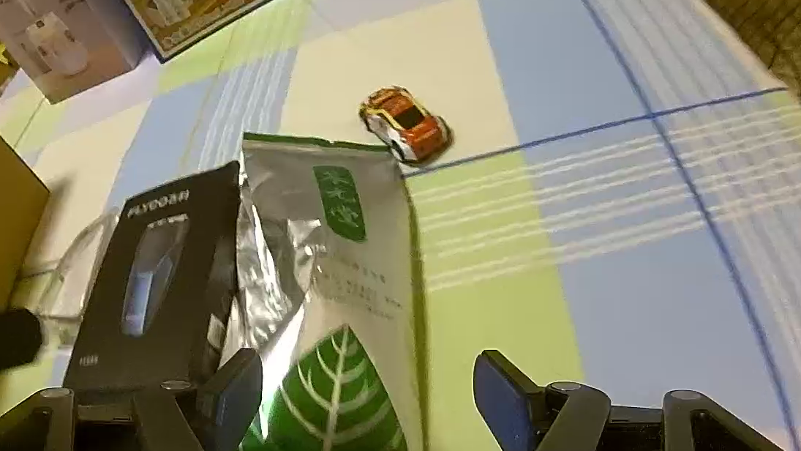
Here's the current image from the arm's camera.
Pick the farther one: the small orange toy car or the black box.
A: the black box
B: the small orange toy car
B

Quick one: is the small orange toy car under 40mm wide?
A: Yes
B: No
A

